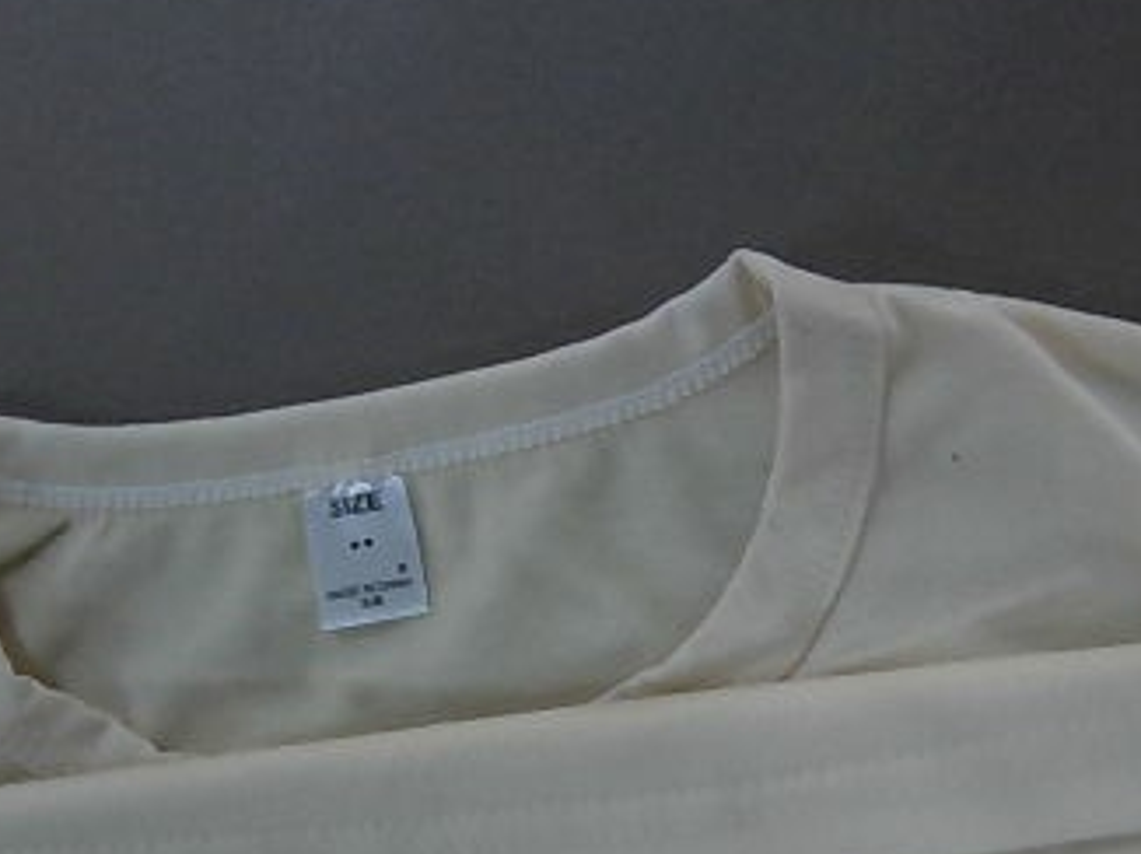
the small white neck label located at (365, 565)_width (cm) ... 2
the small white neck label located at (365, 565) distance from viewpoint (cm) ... 30
